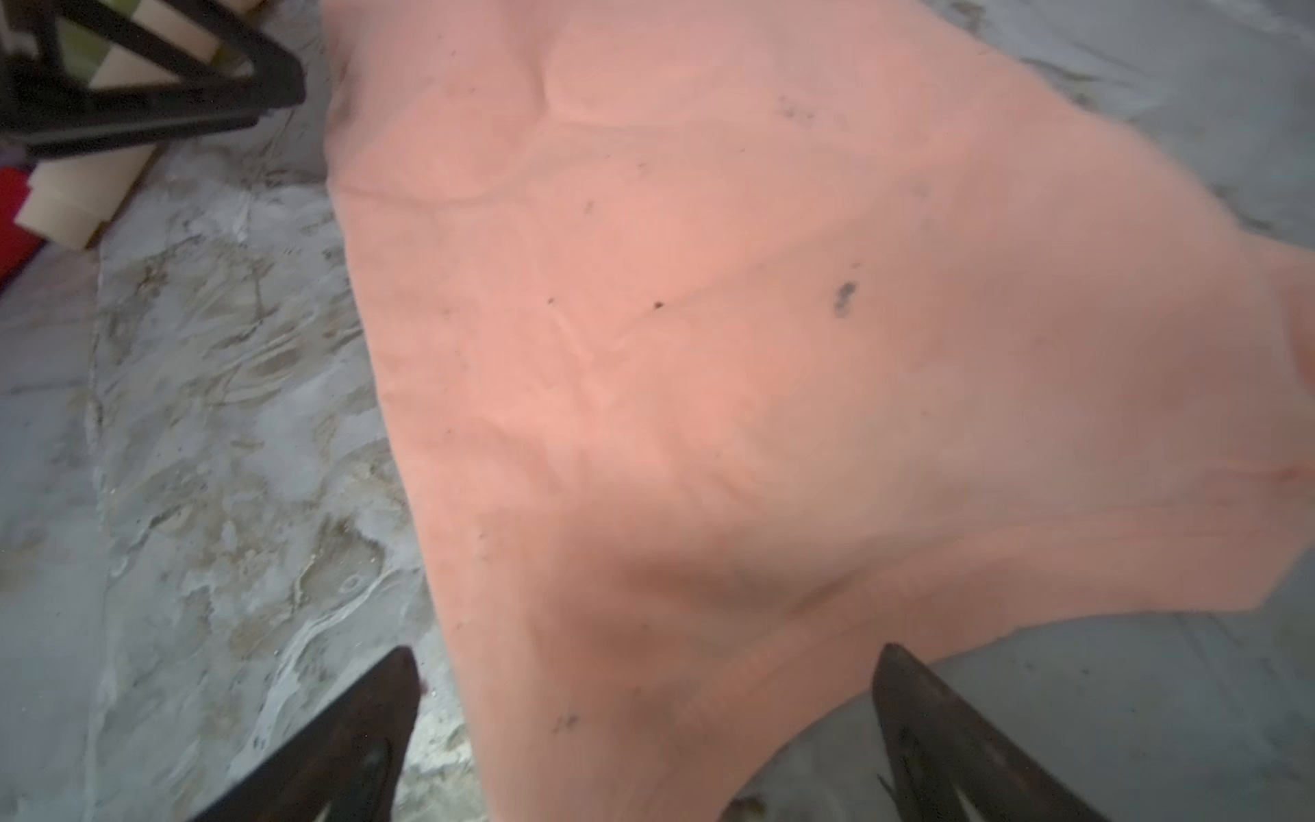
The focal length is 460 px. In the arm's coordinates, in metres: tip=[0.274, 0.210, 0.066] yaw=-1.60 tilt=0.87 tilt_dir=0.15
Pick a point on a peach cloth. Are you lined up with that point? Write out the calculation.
Peach cloth: at (837, 357)
Going straight down, the gripper lands at: (677, 649)
Gap right in the picture ≈ 0.058 m
Gap up in the picture ≈ 0.082 m
Picture right, in the arm's axes = (cos(yaw), sin(yaw)) = (cos(-1.60), sin(-1.60)) = (-0.029, -1.000)
Picture up, in the arm's axes = (-sin(yaw), cos(yaw)) = (1.000, -0.029)
Move = gap right × picture right + gap up × picture up = 0.058 × (-0.029, -1.000) + 0.082 × (1.000, -0.029) = (0.080, -0.060) m
Target = tip + move = (0.274, 0.210) + (0.080, -0.060) = (0.354, 0.150) m
Length of the move = √(0.080² + (-0.060)²) = 0.100 m
Lined up (within 0.02 m)? 0.100 ≥ 0.02, so no
